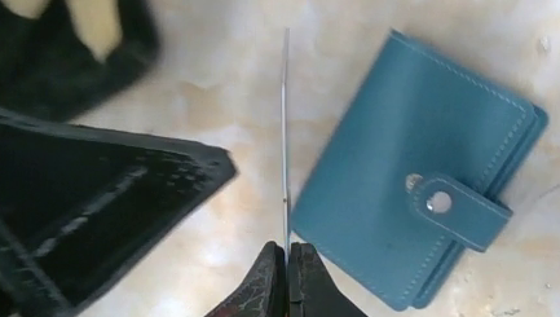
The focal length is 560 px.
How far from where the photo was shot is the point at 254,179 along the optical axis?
11.90 inches

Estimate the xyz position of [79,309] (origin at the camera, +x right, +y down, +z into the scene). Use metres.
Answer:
(-0.064, 0.048, 0.180)

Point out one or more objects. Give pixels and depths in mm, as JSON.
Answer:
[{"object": "card holder", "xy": [418, 172], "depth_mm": 237}]

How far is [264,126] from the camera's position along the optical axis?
0.299 metres

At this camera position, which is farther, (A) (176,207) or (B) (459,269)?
(B) (459,269)

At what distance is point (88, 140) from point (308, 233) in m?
0.115

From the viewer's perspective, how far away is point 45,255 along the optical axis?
183 mm

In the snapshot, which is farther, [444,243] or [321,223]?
[321,223]

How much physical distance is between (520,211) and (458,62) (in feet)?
0.233

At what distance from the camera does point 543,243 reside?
23.0 centimetres

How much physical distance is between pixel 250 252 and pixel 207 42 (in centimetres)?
11.9

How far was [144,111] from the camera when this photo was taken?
1.118ft

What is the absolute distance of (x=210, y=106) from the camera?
31.6 centimetres

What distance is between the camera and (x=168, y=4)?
330 millimetres

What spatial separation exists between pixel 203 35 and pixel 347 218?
0.137 meters

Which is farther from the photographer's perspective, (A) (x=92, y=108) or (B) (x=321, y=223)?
(A) (x=92, y=108)

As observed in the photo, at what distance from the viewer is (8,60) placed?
0.358 meters

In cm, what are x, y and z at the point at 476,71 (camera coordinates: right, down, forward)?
(8.7, -3.8, 24.4)
